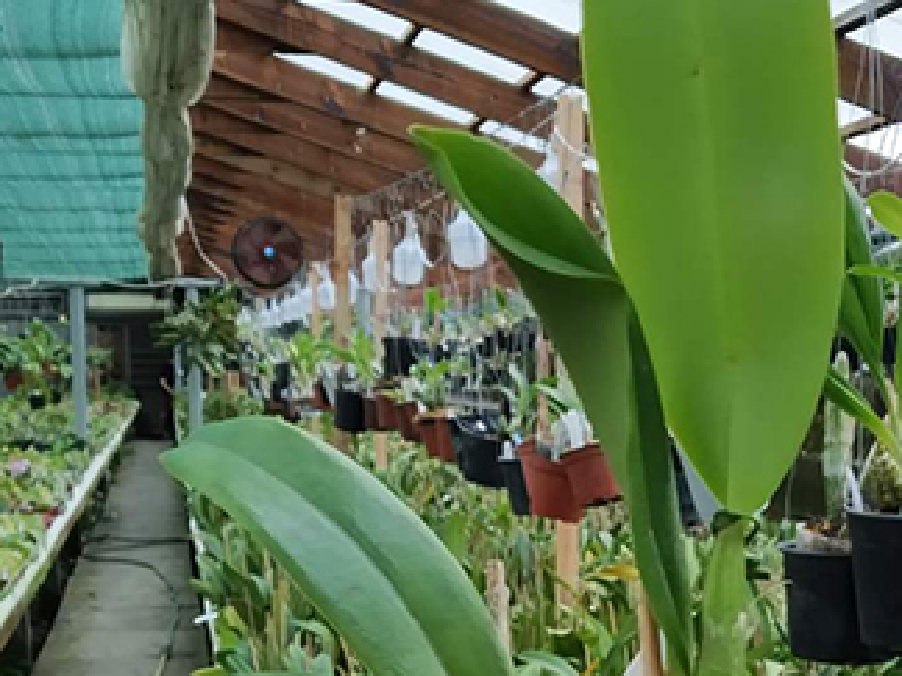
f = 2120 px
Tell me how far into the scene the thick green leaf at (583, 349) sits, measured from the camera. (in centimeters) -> 59.7 centimeters, roughly.
